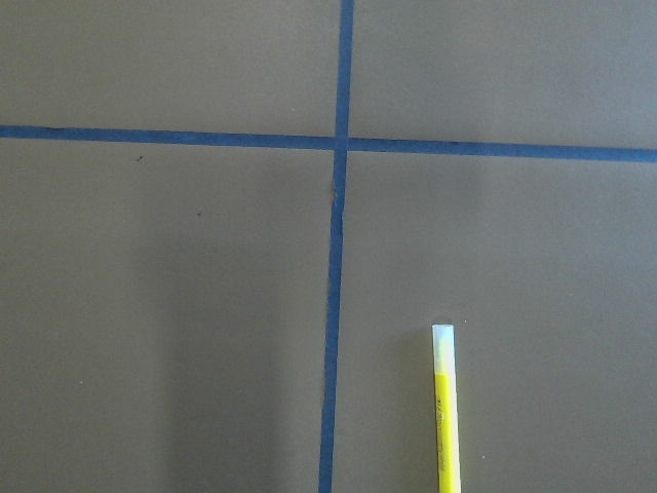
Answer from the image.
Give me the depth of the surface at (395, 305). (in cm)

37.5 centimeters

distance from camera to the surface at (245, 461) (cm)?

37.3 centimeters

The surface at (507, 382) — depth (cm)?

37.0 centimeters

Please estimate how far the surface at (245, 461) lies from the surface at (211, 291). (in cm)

13.7 centimeters

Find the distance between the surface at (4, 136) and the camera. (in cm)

39.0 centimeters

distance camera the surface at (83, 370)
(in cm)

38.1 centimeters

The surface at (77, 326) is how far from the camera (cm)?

38.2 centimeters

